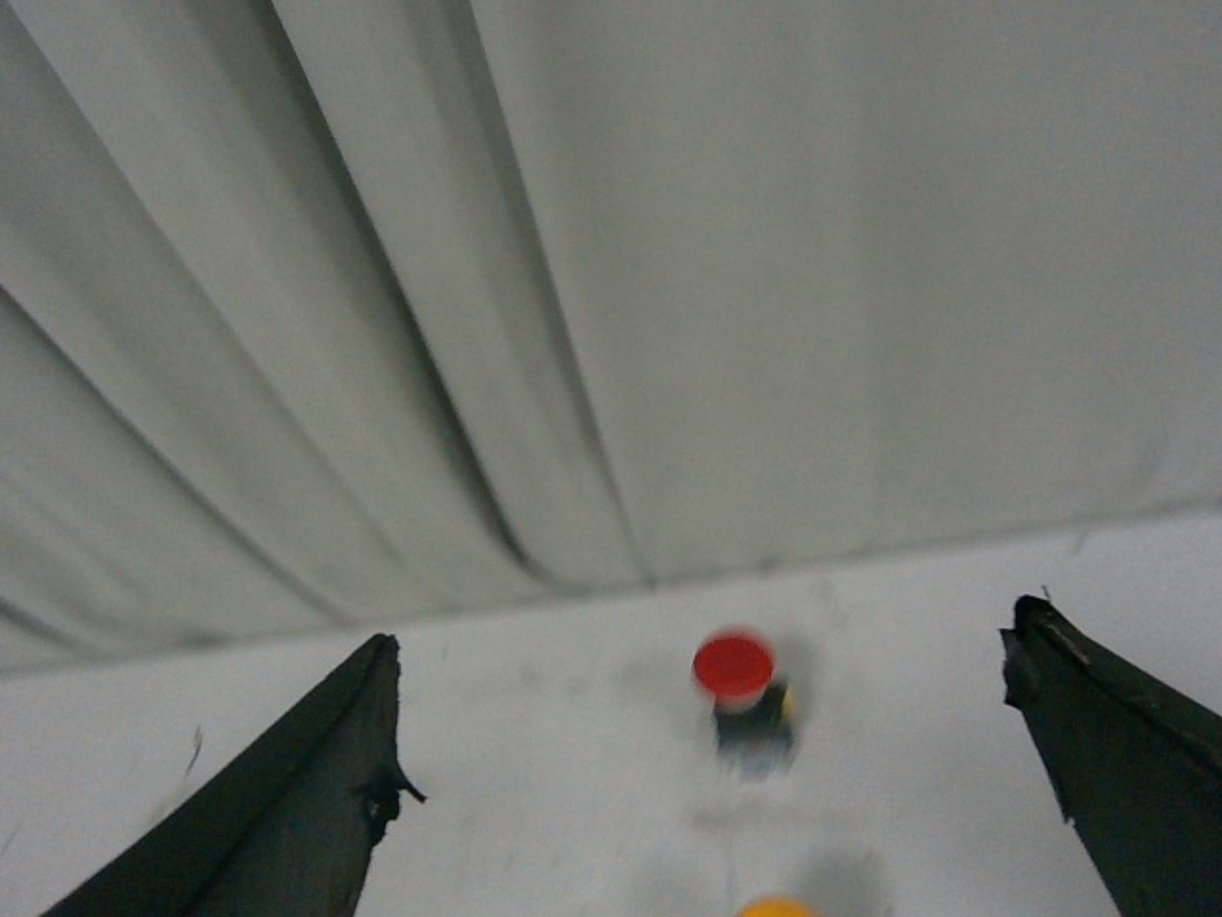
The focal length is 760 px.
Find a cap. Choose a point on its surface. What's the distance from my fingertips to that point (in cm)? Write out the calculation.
Where the fingertips would meet: pixel (671, 639), depth ≈ 10.0 cm
Cap: pixel (732, 667), depth ≈ 35.0 cm
Forward = object depth − fingertip depth = 35.0 − 10.0 = 25.0 cm
Right of the fingertips ≈ 4.8 cm
Down from the fingertips ≈ 6.9 cm
Straight-line distance = √(forward² + right² + down²) = √(25.0² + 4.8² + 6.9²) = 26.4 cm
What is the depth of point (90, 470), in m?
0.415
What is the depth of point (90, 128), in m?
0.290
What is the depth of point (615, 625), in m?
0.486
